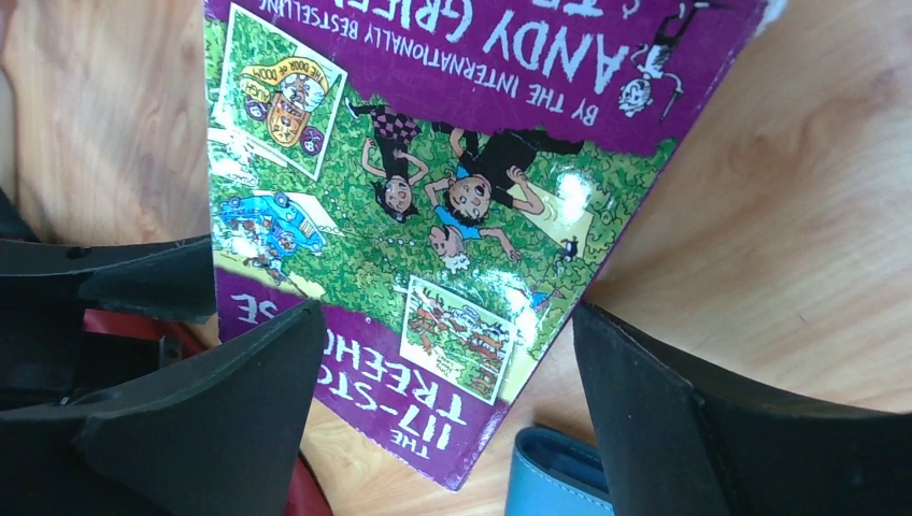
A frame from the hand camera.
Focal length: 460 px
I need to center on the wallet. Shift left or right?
right

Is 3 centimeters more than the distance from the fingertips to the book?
no

